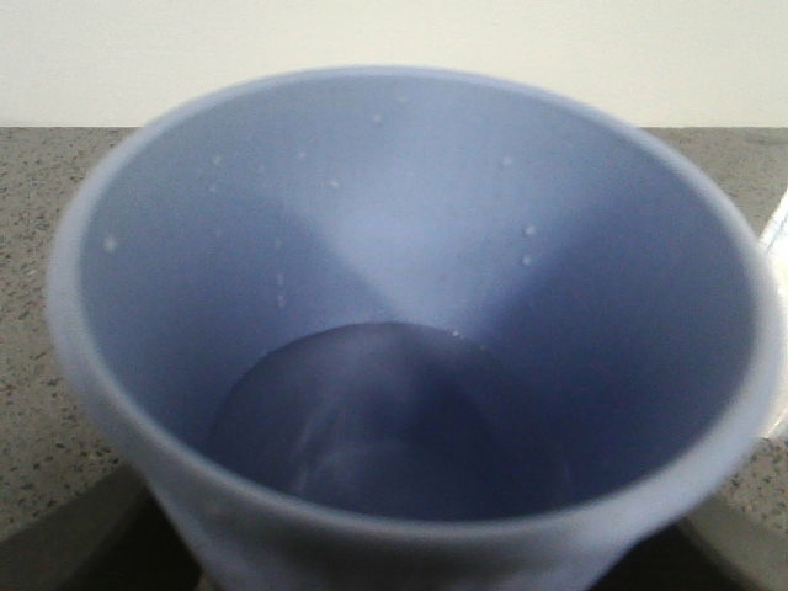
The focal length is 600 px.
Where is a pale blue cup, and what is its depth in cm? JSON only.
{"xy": [488, 209], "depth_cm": 10.7}
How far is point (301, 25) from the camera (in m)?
0.291
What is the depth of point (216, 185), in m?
0.093
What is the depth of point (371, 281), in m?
0.120
